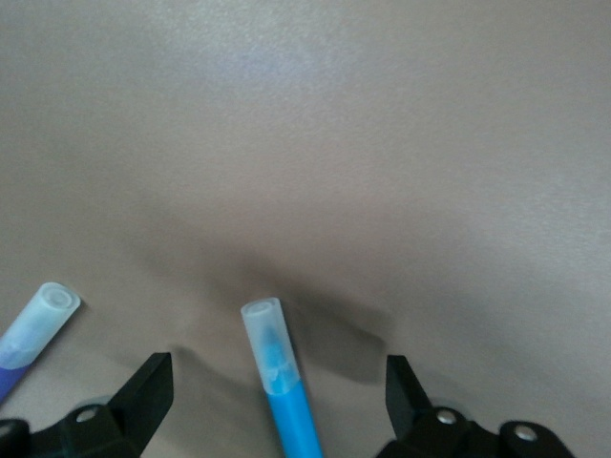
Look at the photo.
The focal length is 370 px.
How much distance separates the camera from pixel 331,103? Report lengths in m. 0.133 meters.
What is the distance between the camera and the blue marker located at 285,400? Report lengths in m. 0.147 meters.
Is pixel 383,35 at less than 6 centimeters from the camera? Nope.
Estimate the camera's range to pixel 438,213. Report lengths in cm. 13.9 centimeters.
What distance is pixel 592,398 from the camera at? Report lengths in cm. 15.3 centimeters.
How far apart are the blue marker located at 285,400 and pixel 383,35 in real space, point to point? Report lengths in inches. 5.6 inches.
